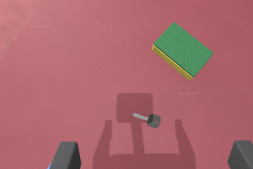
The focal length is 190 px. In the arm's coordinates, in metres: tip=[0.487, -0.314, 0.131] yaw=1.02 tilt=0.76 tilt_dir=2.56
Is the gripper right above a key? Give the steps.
Key: pixel (150, 119)
Spot straight below the gripper: (138, 137)
Offset right in the picture: about 0.020 m
Offset up in the picture: about 0.027 m
Picture right, in the arm's axes = (cos(yaw), sin(yaw)) = (cos(1.02), sin(1.02)) = (0.523, 0.852)
Picture up, in the arm's axes = (-sin(yaw), cos(yaw)) = (-0.852, 0.523)
Move = offset right * picture right + offset up * picture up = 0.020 * (0.523, 0.852) + 0.027 * (-0.852, 0.523) = (-0.013, 0.031) m
Goal = tip + move = (0.487, -0.314) + (-0.013, 0.031) = (0.474, -0.283) m
Distance to move = sqrt((-0.013)^2 + 0.031^2) = 0.034 m
Lined up (within 0.02 m)? 0.034 >= 0.02, so no
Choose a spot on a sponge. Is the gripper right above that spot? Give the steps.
Sponge: pixel (182, 51)
Spot straight below the gripper: (138, 137)
Offset right in the picture: about 0.073 m
Offset up in the picture: about 0.140 m
Picture right, in the arm's axes = (cos(yaw), sin(yaw)) = (cos(1.02), sin(1.02)) = (0.523, 0.852)
Picture up, in the arm's axes = (-sin(yaw), cos(yaw)) = (-0.852, 0.523)
Move = offset right * picture right + offset up * picture up = 0.073 * (0.523, 0.852) + 0.140 * (-0.852, 0.523) = (-0.081, 0.135) m
Goal = tip + move = (0.487, -0.314) + (-0.081, 0.135) = (0.406, -0.179) m
Distance to move = sqrt((-0.081)^2 + 0.135^2) = 0.157 m
Lined up (within 0.02 m)? 0.157 >= 0.02, so no
